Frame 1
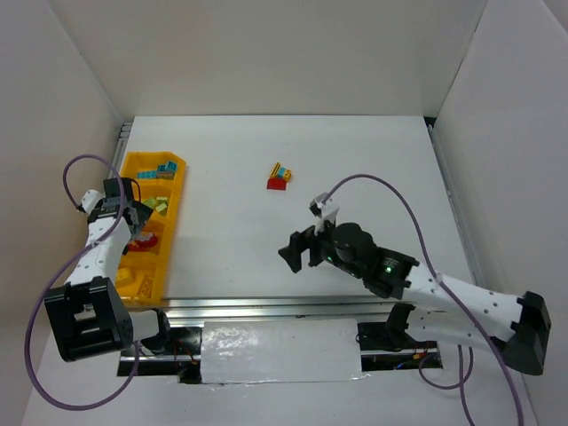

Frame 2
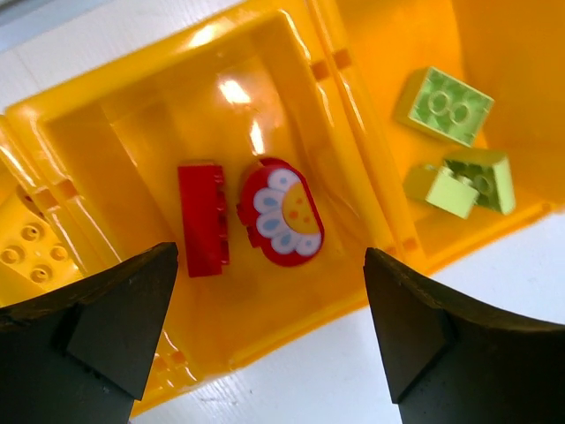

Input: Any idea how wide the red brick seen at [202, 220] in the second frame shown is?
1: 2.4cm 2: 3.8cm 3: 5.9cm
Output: 1
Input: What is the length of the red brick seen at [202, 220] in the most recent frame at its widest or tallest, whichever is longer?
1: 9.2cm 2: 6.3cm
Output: 2
